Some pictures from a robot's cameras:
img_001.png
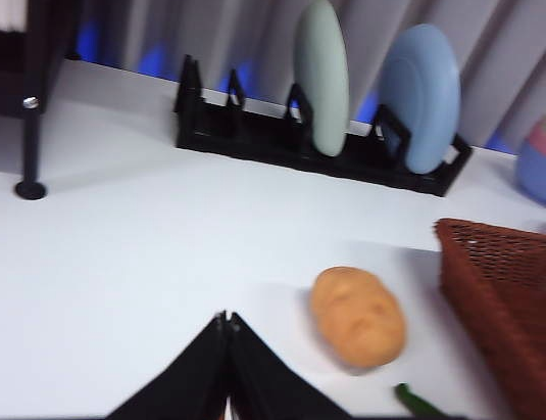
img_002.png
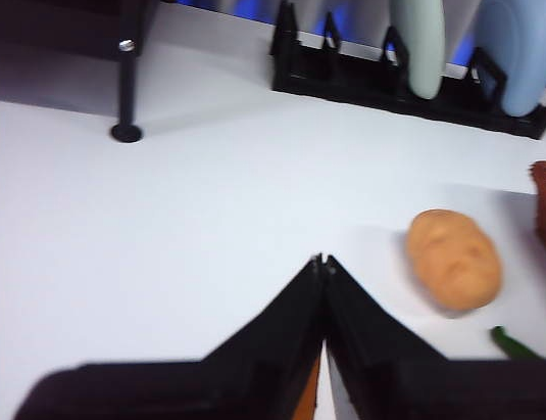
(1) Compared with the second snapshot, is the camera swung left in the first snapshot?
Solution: no
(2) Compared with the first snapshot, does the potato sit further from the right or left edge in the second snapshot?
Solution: left
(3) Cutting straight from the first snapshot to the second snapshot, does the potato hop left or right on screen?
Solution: right
